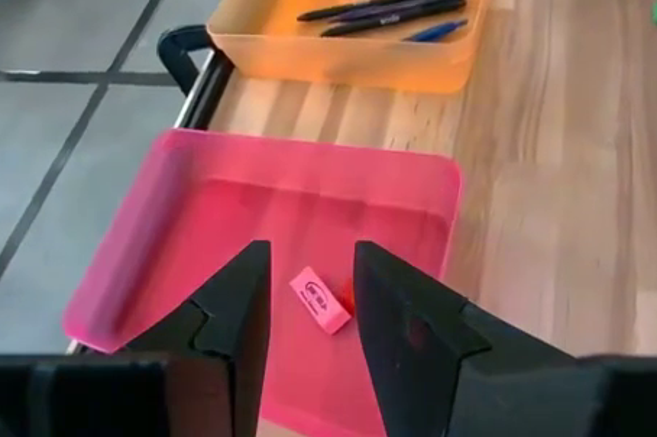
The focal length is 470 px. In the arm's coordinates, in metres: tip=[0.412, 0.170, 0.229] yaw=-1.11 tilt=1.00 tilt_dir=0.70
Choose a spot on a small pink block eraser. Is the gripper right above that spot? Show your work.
Small pink block eraser: at (320, 298)
Going straight down, the gripper lands at: (425, 419)
Offset right in the image ≈ -0.060 m
Offset up in the image ≈ 0.082 m
Image right, in the arm's axes = (cos(yaw), sin(yaw)) = (cos(-1.11), sin(-1.11)) = (0.445, -0.896)
Image up, in the arm's axes = (-sin(yaw), cos(yaw)) = (0.896, 0.445)
Move = offset right × image right + offset up × image up = -0.060 × (0.445, -0.896) + 0.082 × (0.896, 0.445) = (0.047, 0.090) m
Goal = tip + move = (0.412, 0.170) + (0.047, 0.090) = (0.459, 0.260) m
Distance to move = √(0.047² + 0.090²) = 0.102 m
Lined up (within 0.02 m)? 0.102 ≥ 0.02, so no
